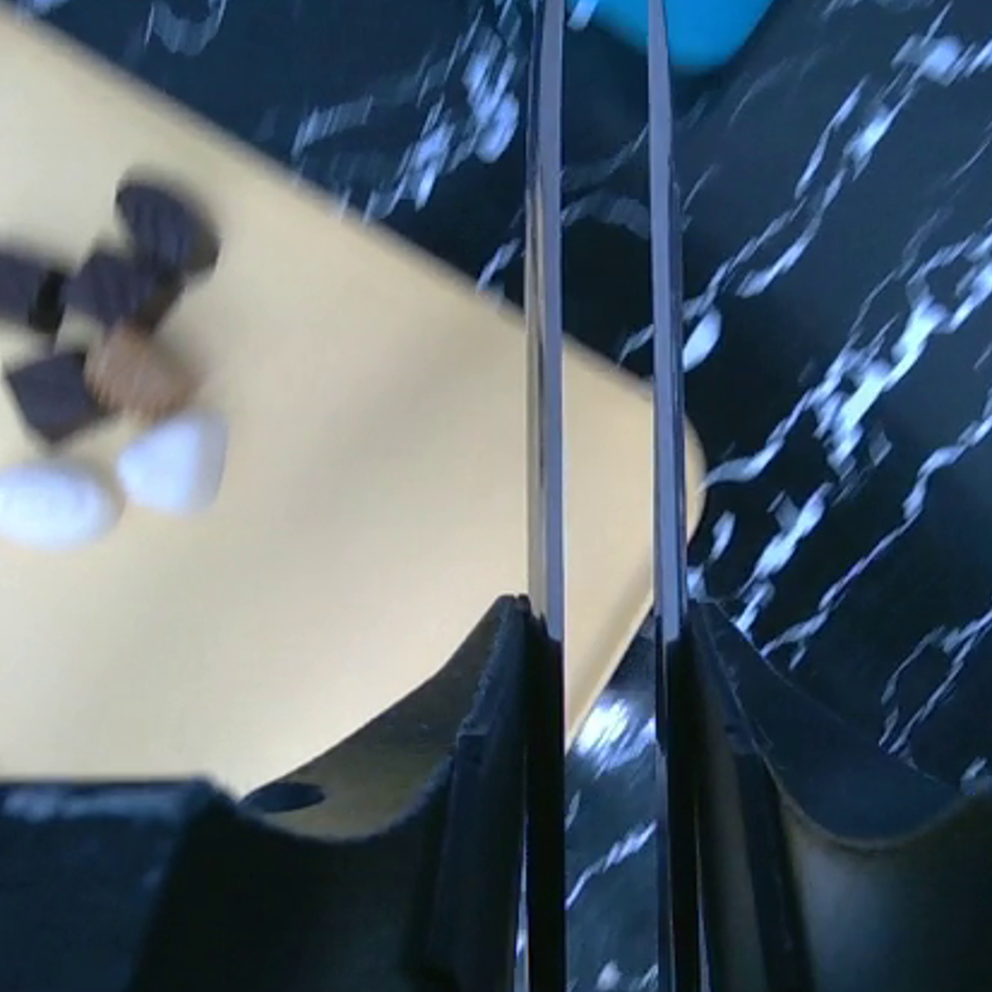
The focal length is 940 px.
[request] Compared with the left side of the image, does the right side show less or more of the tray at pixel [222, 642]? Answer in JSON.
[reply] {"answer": "less"}
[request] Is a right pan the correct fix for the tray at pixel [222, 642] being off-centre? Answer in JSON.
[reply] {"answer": "no"}
